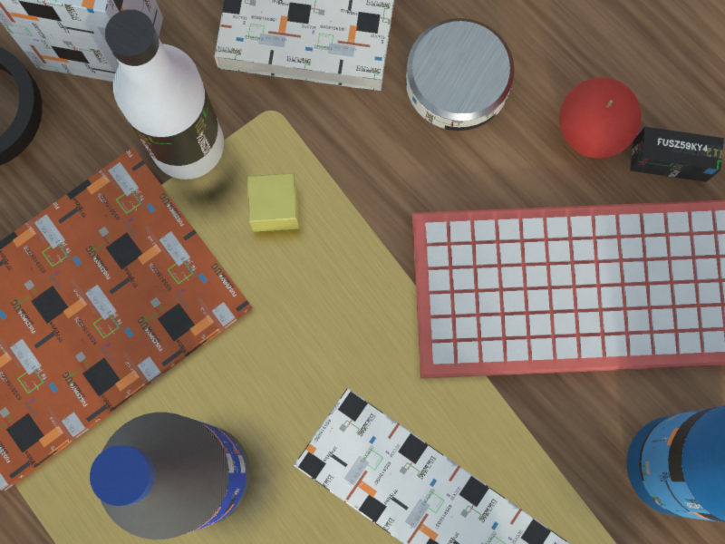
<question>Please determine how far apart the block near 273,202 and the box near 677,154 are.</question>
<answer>My estimate is 31.5 centimetres.</answer>
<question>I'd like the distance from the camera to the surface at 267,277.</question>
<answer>About 88.7 centimetres from the camera.</answer>
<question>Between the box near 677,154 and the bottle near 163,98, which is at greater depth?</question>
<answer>Probably the box.</answer>
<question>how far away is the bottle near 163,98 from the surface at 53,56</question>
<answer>18.5 centimetres or so.</answer>
